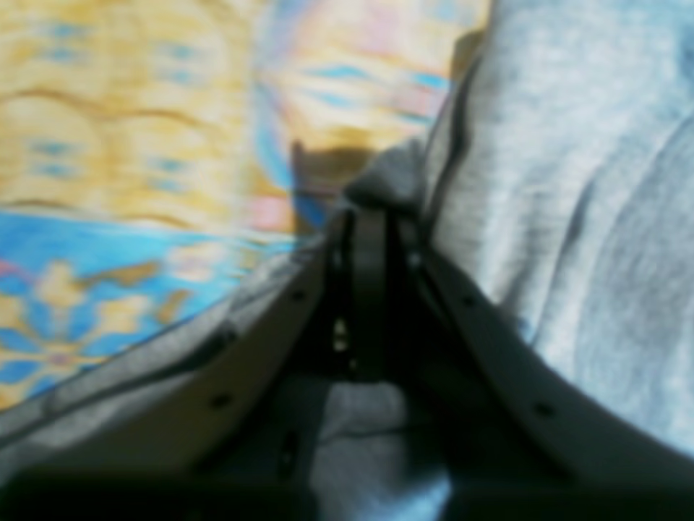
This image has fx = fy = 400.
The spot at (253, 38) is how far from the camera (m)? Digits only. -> 0.101
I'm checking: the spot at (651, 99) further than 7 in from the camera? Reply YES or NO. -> NO.
